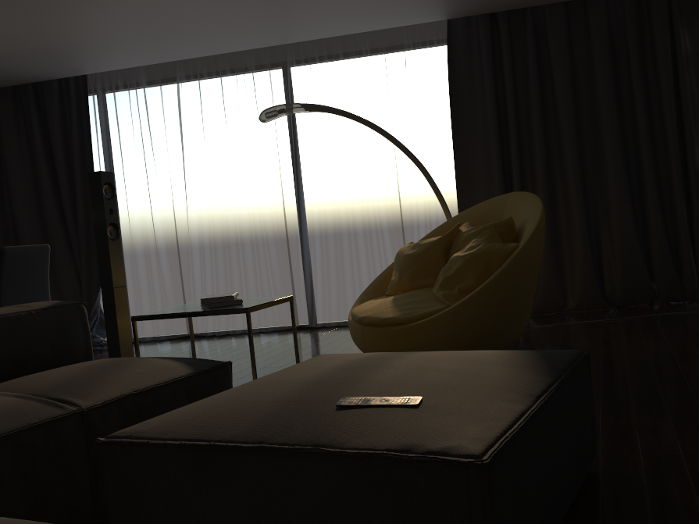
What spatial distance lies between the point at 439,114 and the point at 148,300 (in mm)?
3323

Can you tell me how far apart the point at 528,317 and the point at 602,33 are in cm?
283

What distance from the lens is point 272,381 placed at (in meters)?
2.05

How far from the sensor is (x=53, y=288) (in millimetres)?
6993

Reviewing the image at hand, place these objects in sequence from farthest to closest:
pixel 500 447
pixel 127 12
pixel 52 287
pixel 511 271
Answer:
pixel 52 287, pixel 127 12, pixel 511 271, pixel 500 447

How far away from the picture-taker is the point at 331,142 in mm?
6302

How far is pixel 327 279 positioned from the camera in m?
6.38

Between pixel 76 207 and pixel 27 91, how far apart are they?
1183 millimetres

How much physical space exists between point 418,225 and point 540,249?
2.56 m

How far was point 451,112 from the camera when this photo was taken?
5.63 metres

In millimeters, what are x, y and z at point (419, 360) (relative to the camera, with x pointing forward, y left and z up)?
(2037, -209, -292)

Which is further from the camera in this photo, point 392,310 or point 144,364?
point 392,310

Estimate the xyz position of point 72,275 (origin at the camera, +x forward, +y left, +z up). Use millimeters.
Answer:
(6938, 2646, -124)

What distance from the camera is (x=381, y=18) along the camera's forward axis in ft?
17.5

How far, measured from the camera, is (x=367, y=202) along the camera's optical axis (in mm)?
6248

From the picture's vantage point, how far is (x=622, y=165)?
5.30 metres

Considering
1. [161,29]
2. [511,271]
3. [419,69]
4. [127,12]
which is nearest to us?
[511,271]

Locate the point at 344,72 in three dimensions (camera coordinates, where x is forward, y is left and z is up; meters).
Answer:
(6.27, 0.05, 1.73)

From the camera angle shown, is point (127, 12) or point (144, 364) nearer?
point (144, 364)

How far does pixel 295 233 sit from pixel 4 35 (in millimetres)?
2725

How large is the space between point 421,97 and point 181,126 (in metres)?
2.28

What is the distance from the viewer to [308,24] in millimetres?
5377

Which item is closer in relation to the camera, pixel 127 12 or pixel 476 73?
pixel 127 12
